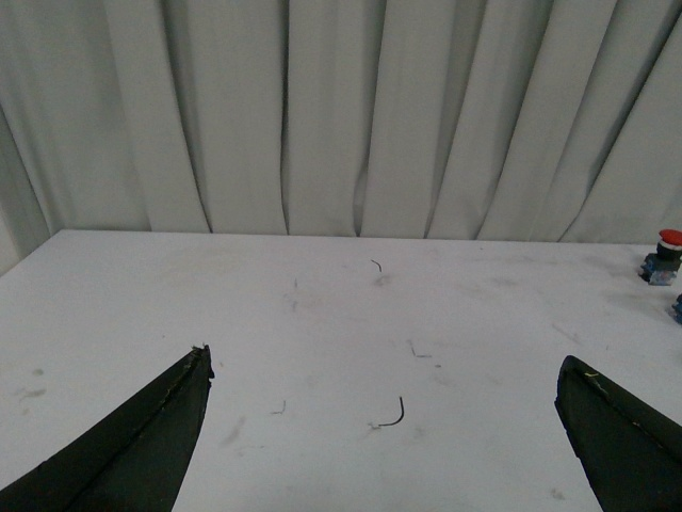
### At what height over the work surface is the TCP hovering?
I'd estimate 255 millimetres.

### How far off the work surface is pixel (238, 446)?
It's 0 millimetres up.

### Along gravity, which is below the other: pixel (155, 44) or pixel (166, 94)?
Pixel (166, 94) is lower.

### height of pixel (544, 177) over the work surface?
Its height is 125 millimetres.

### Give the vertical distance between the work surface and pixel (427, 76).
Its height is 257 millimetres.

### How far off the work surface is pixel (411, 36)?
It's 300 millimetres up.

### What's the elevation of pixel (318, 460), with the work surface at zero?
It's 0 millimetres up.

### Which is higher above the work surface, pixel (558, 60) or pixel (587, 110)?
It's pixel (558, 60).

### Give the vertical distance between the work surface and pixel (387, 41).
It's 294 millimetres up.

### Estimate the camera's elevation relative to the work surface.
It's 325 millimetres up.

